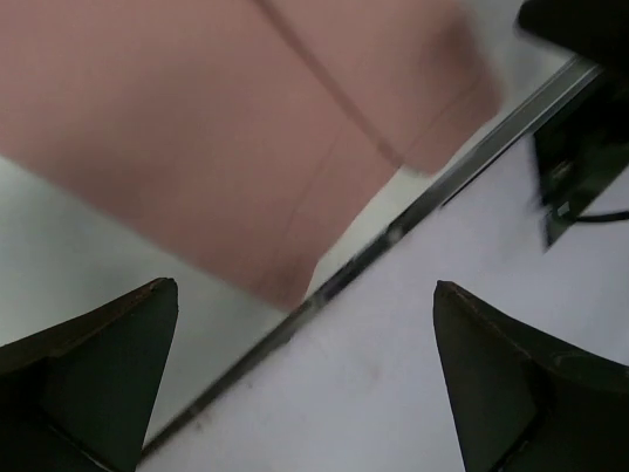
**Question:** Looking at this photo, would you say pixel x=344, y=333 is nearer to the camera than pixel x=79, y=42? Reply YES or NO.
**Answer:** NO

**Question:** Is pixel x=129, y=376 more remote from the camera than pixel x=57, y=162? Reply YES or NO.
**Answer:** NO

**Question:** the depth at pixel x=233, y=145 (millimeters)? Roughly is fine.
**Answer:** 216

